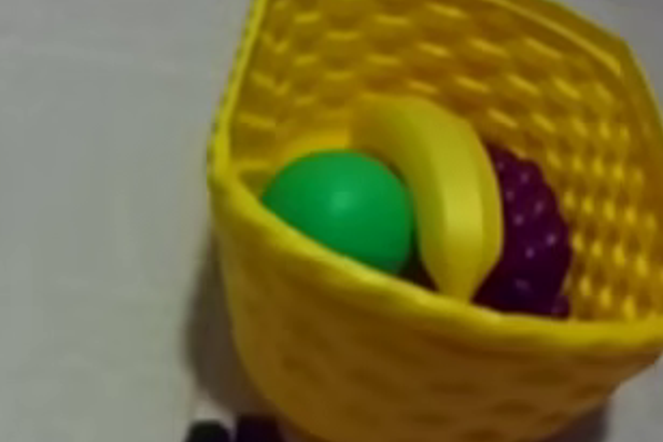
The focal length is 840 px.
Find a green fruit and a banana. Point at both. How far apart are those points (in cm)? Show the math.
Green fruit: at (334, 195), depth ≈ 31.6 cm
Banana: at (410, 132), depth ≈ 33.8 cm
Offset across the image ≈ 4.3 cm
Depth offset = 33.8 − 31.6 = 2.2 cm
Distance = √(offset across the image² + depth offset²) = √(4.3² + 2.2²) = 4.8 cm
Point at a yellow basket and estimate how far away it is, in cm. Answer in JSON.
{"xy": [425, 380], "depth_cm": 25.1}
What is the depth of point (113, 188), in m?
0.383
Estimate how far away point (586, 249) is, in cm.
35.1
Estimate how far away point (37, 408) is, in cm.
29.9
